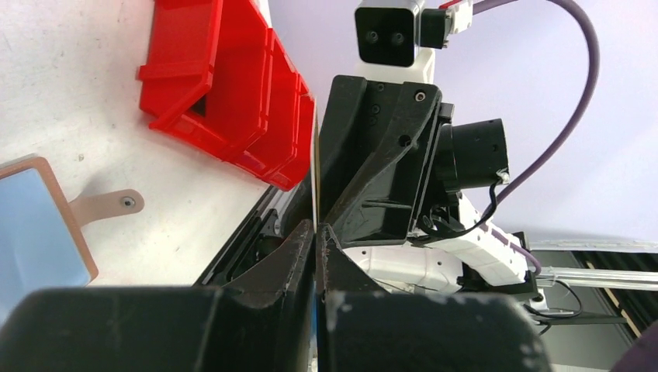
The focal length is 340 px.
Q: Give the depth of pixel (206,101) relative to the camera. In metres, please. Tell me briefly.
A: I'd estimate 0.425 m.
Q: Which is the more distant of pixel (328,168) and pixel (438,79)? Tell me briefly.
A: Pixel (438,79) is more distant.
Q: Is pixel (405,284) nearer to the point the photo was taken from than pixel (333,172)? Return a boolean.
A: False
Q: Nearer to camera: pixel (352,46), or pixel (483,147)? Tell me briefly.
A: Pixel (483,147) is closer.
